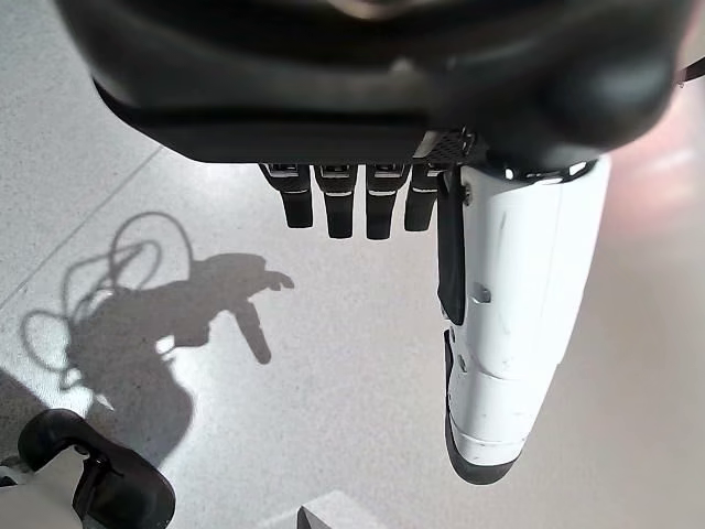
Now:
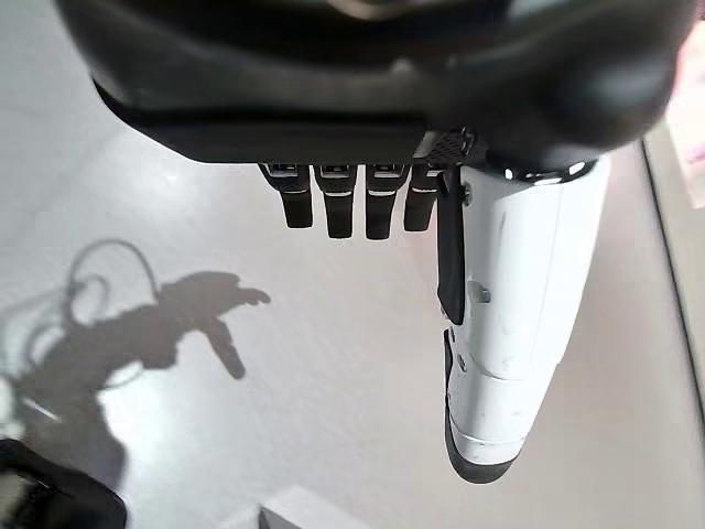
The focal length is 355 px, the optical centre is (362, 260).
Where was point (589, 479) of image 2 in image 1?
out of view
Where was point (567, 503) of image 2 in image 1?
out of view
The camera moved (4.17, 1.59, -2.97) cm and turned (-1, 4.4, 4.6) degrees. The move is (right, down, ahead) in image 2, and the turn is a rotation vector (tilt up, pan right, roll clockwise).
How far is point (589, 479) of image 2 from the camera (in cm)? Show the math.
In image 1: out of view, so can't triangulate
Estimated depth ≈ 82.8 cm
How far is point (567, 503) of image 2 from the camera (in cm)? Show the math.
In image 1: out of view, so can't triangulate
Estimated depth ≈ 77.1 cm
